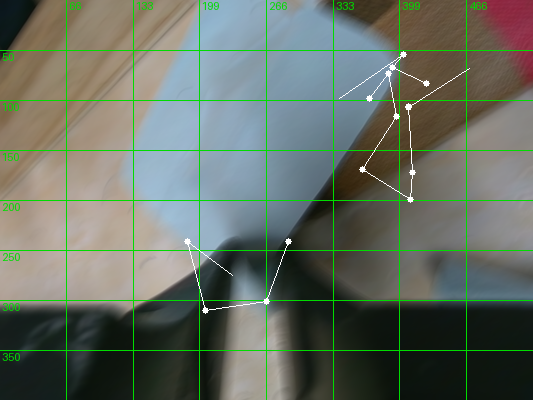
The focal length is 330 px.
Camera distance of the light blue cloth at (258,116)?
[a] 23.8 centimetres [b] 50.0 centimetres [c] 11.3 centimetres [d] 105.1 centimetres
c
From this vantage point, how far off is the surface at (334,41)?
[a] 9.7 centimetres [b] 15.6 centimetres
a
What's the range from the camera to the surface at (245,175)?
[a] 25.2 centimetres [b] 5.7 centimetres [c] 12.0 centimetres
c
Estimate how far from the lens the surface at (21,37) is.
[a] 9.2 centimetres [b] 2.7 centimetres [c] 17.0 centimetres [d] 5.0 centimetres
c
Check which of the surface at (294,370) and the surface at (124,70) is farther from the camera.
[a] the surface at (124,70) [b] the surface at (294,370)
a
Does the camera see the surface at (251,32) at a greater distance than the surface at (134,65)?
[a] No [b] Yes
a
